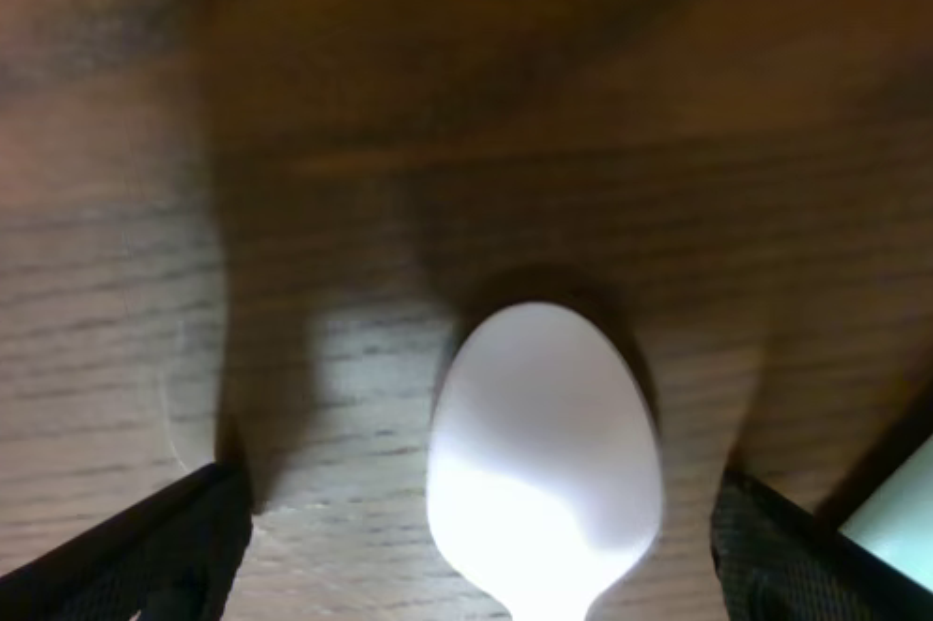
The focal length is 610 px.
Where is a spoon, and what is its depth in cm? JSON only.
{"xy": [543, 447], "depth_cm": 8.5}
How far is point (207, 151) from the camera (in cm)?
7.4
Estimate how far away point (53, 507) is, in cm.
10.1
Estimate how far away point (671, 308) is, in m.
0.08
